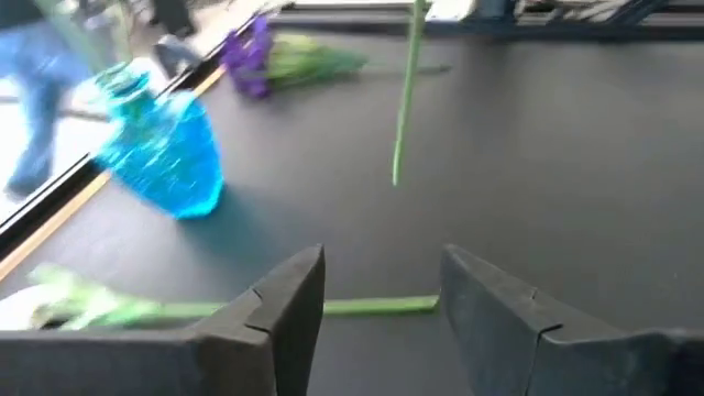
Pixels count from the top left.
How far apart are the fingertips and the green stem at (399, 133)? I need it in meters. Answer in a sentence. Distance from the claw tips to the green stem at (399, 133) is estimated at 0.252 meters.
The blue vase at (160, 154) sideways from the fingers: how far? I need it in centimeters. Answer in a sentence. Laterally, the blue vase at (160, 154) lies away from the gripper tips by 15.7 centimeters left.
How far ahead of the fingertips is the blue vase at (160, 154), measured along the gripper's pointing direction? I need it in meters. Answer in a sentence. Only counting the approach direction, the blue vase at (160, 154) is forward of the fingertip plane by 0.166 meters.
